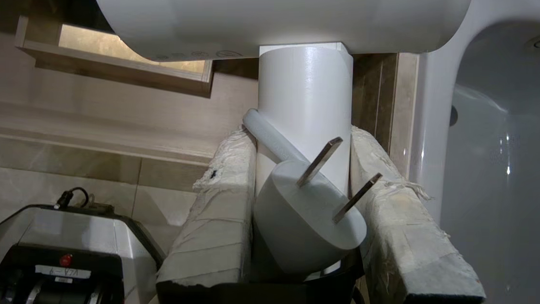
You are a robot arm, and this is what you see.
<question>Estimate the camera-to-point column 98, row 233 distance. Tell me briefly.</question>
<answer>Estimated at 79.2 centimetres.</answer>
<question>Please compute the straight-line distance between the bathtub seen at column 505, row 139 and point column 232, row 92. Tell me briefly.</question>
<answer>approx 90.5 centimetres</answer>
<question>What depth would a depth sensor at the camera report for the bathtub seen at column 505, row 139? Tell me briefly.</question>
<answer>Its depth is about 100.7 centimetres.</answer>
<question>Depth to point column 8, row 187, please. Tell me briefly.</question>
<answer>Roughly 95.9 centimetres from the viewpoint.</answer>
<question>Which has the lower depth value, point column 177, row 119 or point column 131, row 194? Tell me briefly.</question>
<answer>Point column 177, row 119 sits closer.</answer>
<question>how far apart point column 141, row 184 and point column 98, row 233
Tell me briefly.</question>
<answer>Straight line: 26.9 centimetres.</answer>
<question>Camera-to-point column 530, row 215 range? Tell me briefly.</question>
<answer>That's 93.2 centimetres.</answer>
